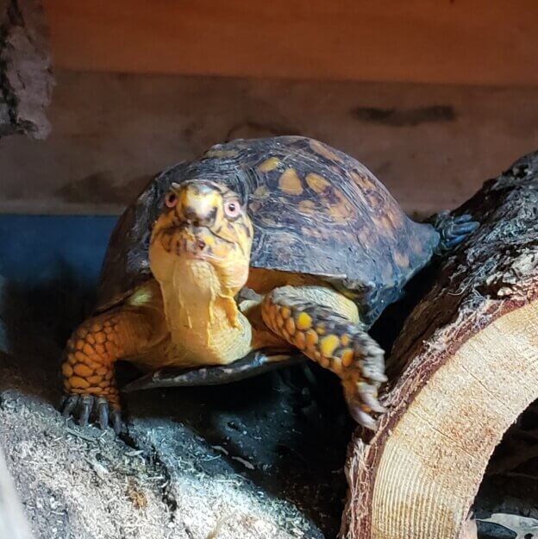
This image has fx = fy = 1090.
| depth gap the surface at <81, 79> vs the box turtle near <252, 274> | 137 mm. |
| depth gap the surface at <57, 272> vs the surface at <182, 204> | 186 mm. |
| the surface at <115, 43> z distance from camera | 485 mm. |
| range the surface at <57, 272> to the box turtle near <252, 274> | 155 mm. |
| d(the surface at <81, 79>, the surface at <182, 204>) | 216 mm. |
